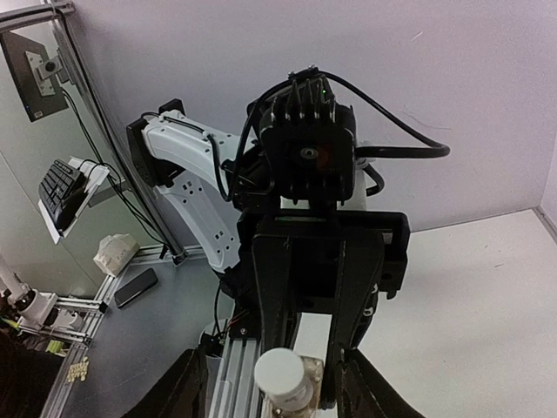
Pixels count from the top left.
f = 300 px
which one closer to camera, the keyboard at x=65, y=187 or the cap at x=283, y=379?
The cap
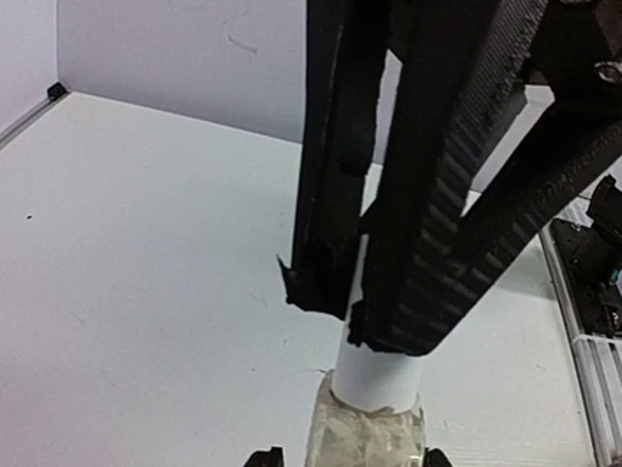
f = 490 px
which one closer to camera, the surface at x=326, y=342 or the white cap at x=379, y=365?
The white cap at x=379, y=365
